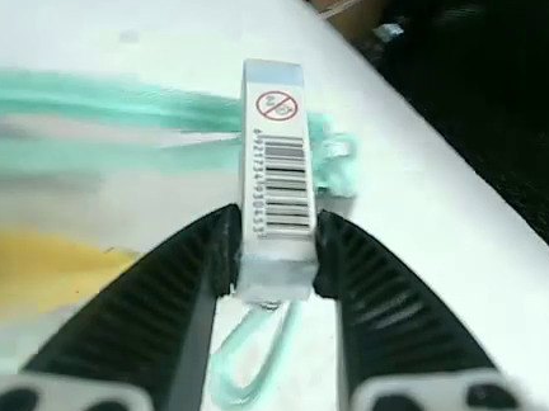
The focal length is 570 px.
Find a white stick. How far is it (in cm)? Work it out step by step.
Location: (278, 164)
Edges: (241, 182), (311, 185)
Span in the image = √((311 - 241)² + (185 - 182)²) = 70 px
Real span ≈ 1.8 cm
Depth = focal length · real span / span in the image = 570 · 1.8 / 70 = 14.7 cm
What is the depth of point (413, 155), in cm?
55.2
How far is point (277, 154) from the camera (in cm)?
15.2
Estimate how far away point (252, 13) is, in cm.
58.8
